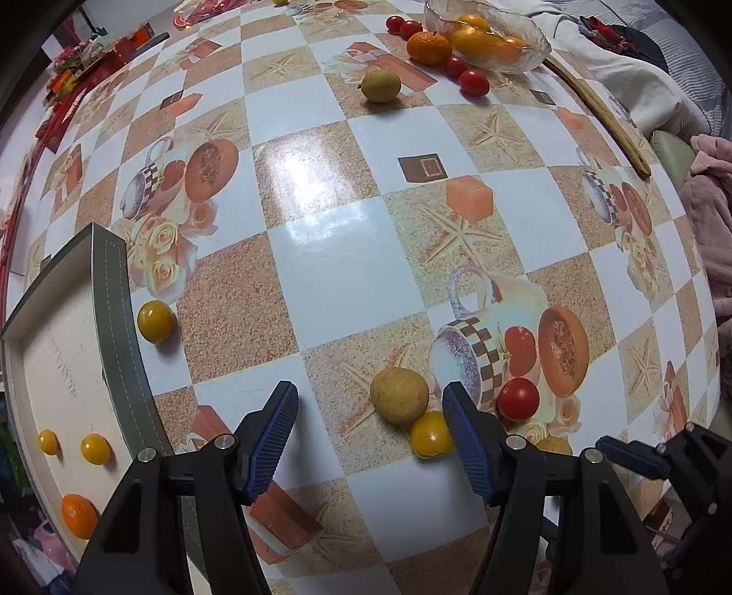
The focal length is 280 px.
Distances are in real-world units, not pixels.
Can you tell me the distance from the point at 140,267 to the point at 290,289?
108 mm

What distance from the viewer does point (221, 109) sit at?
0.154m

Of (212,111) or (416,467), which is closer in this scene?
(416,467)

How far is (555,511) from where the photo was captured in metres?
0.119

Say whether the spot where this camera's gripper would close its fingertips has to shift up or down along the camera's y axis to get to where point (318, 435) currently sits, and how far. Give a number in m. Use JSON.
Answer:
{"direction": "down", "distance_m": 0.024}

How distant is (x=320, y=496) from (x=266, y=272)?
118 millimetres

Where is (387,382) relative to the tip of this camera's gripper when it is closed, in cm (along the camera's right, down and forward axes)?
(0.8, -0.6, -1.8)

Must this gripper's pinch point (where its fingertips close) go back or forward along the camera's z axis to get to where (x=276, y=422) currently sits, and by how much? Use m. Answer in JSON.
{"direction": "back", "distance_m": 0.041}

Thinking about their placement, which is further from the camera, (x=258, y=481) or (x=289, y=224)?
(x=289, y=224)

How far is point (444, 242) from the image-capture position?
5.55 inches

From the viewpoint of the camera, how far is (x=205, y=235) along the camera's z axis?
13.8 centimetres

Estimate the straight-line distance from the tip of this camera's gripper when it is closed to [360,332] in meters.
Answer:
0.026

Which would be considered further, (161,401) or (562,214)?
(562,214)

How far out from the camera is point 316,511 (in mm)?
119

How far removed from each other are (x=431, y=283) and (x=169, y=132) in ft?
0.773

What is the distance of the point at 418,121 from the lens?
0.154m

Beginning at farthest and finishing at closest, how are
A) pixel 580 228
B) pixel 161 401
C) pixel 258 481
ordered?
pixel 580 228
pixel 161 401
pixel 258 481

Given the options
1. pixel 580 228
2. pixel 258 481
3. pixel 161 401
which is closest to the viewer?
pixel 258 481

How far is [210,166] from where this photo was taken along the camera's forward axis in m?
0.146

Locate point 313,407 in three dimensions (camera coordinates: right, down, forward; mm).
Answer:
(-27, 45, 128)

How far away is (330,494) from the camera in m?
0.121

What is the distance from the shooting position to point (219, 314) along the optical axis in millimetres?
132

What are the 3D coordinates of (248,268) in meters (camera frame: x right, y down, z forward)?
(-0.063, -0.023, 0.136)

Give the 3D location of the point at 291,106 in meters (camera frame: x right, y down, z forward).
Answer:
(-0.054, -0.144, 0.154)

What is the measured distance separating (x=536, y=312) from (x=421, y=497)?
0.117 meters

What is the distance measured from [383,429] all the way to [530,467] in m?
0.078

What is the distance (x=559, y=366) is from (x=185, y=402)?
21.0cm
